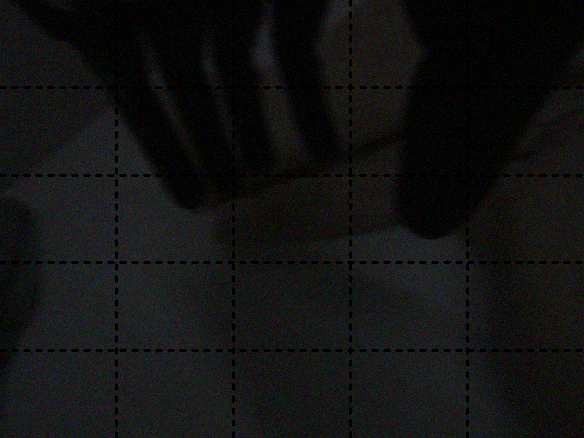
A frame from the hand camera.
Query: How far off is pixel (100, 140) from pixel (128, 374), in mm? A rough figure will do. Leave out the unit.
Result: 380
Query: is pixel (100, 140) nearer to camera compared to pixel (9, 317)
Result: No.
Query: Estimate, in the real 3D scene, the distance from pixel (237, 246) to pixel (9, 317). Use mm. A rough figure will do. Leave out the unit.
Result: 167
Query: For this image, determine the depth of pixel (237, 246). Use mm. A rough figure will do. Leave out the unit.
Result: 229
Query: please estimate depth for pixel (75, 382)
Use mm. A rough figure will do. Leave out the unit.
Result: 203
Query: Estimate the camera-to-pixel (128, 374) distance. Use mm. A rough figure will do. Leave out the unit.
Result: 195
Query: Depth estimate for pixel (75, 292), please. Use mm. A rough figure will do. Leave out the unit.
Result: 256
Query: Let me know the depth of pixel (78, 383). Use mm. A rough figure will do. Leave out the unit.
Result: 202
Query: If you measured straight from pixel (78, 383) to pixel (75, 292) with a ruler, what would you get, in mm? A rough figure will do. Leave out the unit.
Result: 76
